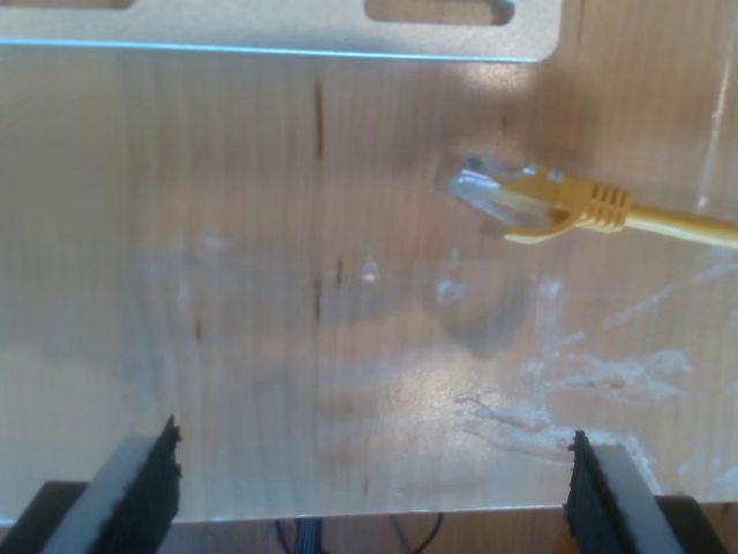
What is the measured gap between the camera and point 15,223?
0.156m

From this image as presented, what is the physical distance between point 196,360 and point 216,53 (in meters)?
0.071

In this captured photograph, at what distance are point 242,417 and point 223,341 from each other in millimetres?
21

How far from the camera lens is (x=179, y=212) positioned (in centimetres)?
15.9

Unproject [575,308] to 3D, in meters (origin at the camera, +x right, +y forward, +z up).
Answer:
(0.050, 0.178, -0.009)

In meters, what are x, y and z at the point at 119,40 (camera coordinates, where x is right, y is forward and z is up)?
(-0.053, 0.145, 0.047)

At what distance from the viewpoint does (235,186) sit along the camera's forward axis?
0.159 m

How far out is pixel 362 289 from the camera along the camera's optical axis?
169mm

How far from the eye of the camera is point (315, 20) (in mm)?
147

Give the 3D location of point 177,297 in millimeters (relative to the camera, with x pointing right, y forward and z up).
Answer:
(-47, 165, -6)

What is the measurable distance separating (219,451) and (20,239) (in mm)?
69

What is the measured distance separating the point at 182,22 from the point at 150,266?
0.177 feet

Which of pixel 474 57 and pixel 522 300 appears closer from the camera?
pixel 474 57

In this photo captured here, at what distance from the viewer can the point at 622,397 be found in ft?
0.614

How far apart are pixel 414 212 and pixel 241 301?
46mm

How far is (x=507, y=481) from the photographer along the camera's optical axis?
19.0 centimetres

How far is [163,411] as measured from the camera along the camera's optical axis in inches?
6.78

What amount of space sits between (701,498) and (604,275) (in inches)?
2.96

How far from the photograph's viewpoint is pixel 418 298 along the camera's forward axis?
17.2cm

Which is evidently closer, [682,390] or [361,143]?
[361,143]
